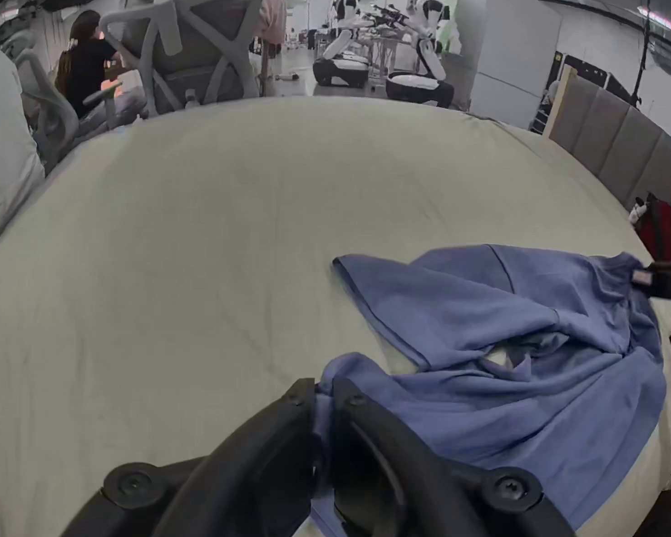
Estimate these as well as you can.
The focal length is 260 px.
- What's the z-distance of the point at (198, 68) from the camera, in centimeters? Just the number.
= 61.7
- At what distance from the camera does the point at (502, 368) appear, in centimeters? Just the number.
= 18.1
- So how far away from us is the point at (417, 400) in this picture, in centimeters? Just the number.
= 15.7
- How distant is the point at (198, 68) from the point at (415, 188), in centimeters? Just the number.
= 83.8
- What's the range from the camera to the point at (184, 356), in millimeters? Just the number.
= 188
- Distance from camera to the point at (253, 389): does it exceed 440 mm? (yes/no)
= No
